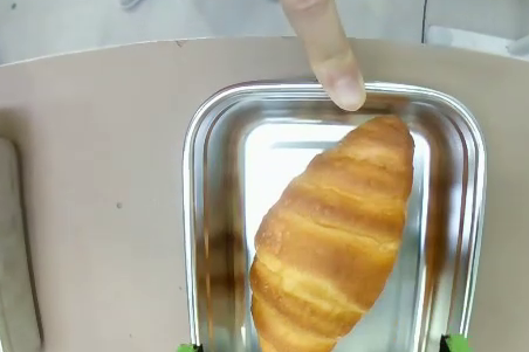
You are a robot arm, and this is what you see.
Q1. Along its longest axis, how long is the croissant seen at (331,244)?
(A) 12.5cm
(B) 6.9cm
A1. A

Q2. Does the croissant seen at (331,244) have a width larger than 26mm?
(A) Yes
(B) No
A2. A

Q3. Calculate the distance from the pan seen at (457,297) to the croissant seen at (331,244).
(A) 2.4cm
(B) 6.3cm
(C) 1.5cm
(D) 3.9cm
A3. B

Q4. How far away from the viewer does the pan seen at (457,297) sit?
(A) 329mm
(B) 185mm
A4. B

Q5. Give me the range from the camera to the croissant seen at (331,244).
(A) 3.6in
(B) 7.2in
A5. B

